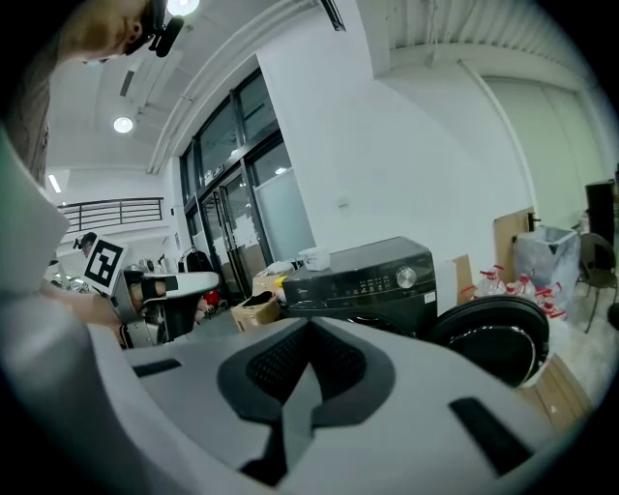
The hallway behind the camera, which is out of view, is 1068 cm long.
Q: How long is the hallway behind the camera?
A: The hallway behind the camera is 1068 cm long.
Q: Camera-to-pixel (380, 314) range? A rough figure will do. Write numbers in words.
A: forty-seven centimetres
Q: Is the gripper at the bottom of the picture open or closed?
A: I can't tell for sure from this view whether the gripper is open or closed.
Q: Depth of pixel (260, 208) from the viewer? A rough figure will do. Write numbers in words.
A: two hundred thirteen centimetres
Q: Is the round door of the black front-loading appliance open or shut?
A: The round door is open.
Q: How far back from the lens is the machine located at (371, 281)? A rough figure will do. Write numbers in words.
A: forty-five centimetres
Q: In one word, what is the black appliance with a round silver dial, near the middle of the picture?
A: Washer
